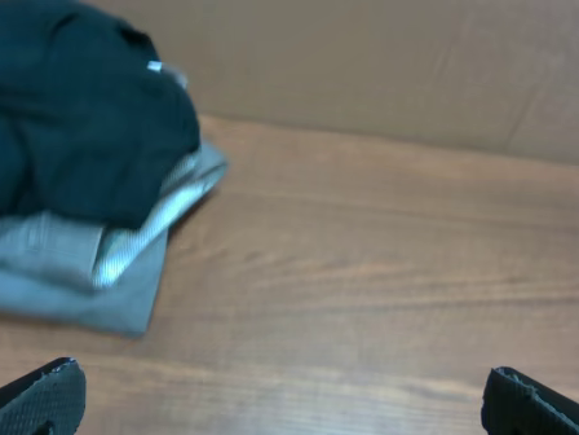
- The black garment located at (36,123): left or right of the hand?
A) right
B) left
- B
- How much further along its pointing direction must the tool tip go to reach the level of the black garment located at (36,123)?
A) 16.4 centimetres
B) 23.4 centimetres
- B
